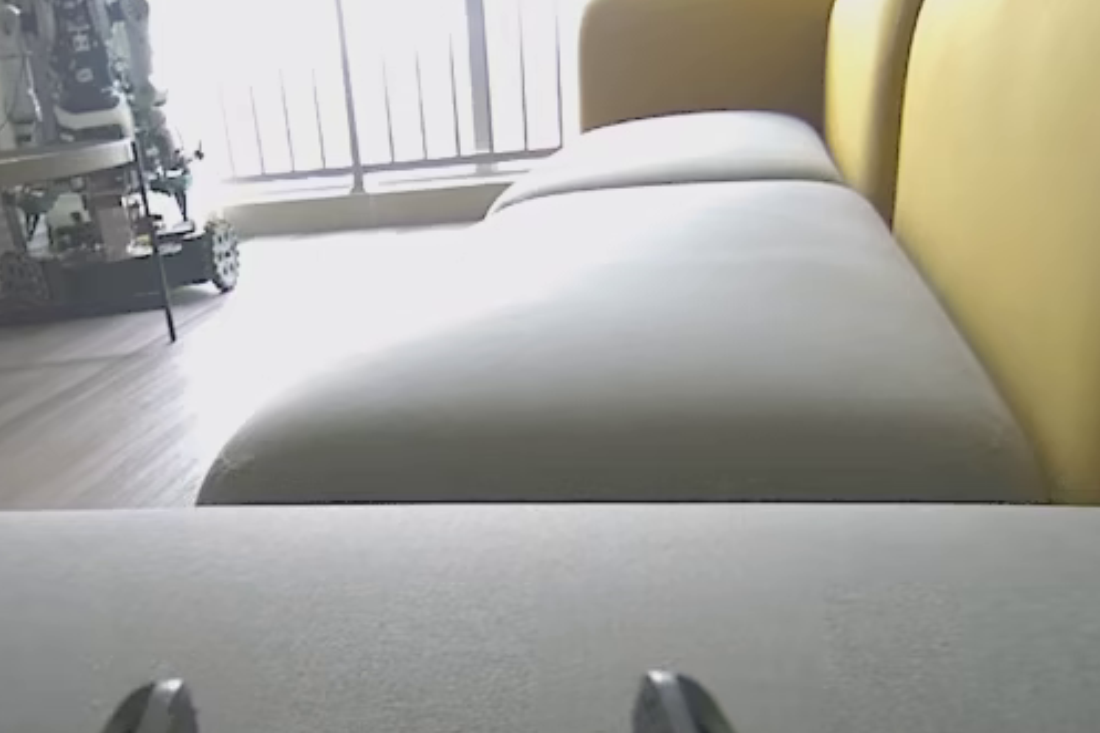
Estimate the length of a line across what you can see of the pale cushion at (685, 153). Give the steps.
True size ≈ 46.5 cm
Edges: (537, 167), (821, 142)
Apparent size = √((821 − 537)² + (167 − 142)²) = 285 px
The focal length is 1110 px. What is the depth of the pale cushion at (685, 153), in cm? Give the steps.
Depth = focal length × true size ÷ apparent size = 1110 × 46.5 ÷ 285 = 181.1 cm
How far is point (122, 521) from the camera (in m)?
0.56
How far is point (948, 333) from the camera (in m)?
0.79
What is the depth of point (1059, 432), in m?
0.64
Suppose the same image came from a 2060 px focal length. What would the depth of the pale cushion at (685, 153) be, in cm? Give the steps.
Depth = focal length × true size ÷ apparent size = 2060 × 46.5 ÷ 285 = 336.1 cm
